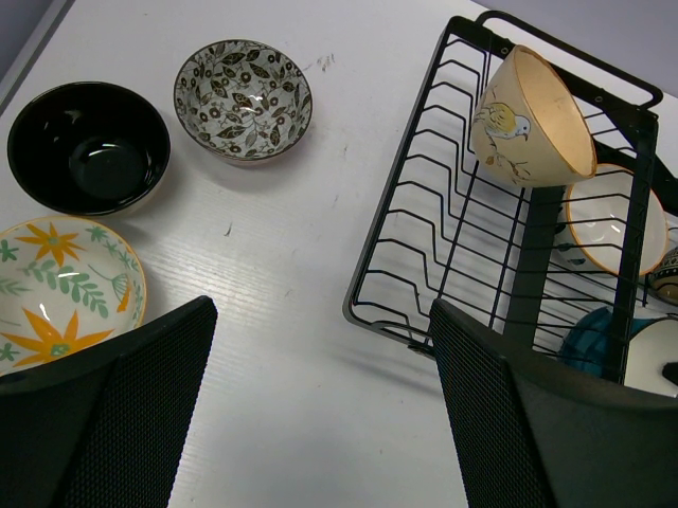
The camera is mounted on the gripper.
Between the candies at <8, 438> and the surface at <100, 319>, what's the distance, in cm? Not in the image
depth of the dish rack at <530, 259>
I need it in cm. 41.5
The surface at <402, 125> vs the surface at <350, 435>: is the first one farther from the camera? Write 1 for yes and 0 for no. 1
What is the direct line distance between the surface at <108, 54> and the black bowl at <89, 147>, in cm? 11.2
Camera distance of the surface at <348, 107>, in cm? 44.0
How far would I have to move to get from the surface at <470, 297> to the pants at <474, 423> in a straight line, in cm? Not visible
